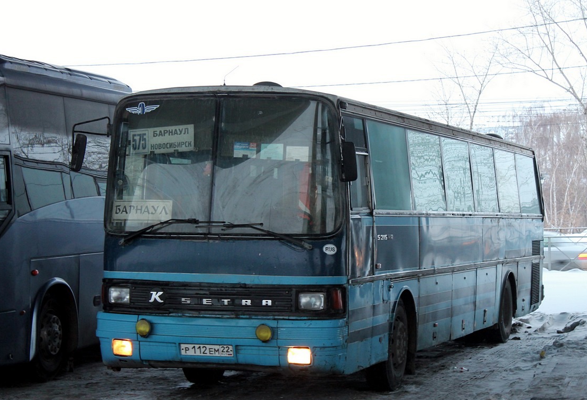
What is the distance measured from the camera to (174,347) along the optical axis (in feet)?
24.5

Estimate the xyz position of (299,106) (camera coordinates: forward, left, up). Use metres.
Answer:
(7.61, -0.05, 0.85)

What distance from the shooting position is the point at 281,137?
7.53 meters

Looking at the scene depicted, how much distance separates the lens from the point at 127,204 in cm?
784

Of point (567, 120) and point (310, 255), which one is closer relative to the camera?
point (310, 255)

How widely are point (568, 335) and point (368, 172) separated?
6602 mm

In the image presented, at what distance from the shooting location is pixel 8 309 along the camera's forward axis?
878 cm

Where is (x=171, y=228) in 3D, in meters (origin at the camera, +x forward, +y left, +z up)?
(7.59, 1.11, -0.26)

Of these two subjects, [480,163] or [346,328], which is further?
[480,163]

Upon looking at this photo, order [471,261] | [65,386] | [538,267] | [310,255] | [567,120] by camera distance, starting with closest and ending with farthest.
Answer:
[310,255], [65,386], [471,261], [538,267], [567,120]

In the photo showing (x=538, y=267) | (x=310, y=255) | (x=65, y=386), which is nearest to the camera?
(x=310, y=255)

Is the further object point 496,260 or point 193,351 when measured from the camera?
point 496,260

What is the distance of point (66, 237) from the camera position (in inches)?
392

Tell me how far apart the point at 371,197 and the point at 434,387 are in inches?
91.5

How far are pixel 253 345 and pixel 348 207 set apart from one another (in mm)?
1494

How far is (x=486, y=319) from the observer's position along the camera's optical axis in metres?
12.6

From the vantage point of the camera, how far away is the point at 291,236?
7.30 metres

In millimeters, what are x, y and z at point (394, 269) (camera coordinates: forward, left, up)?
(8967, -1088, -747)

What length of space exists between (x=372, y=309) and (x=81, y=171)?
4.36 meters

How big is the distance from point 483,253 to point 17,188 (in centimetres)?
679

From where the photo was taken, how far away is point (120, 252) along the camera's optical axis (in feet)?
25.5

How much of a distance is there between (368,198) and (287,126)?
4.42 ft

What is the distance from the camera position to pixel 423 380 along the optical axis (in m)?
9.68
